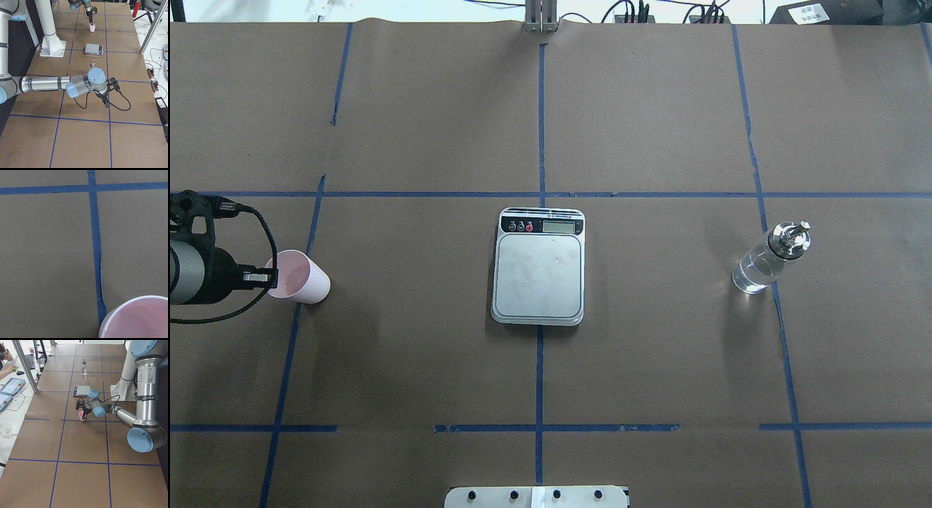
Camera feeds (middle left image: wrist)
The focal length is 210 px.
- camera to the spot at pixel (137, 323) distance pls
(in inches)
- 9.0 inches
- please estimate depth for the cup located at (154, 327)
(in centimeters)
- 22.6 centimeters
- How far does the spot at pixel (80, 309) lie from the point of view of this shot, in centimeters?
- 23.3 centimeters
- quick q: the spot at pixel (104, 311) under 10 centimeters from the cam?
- No
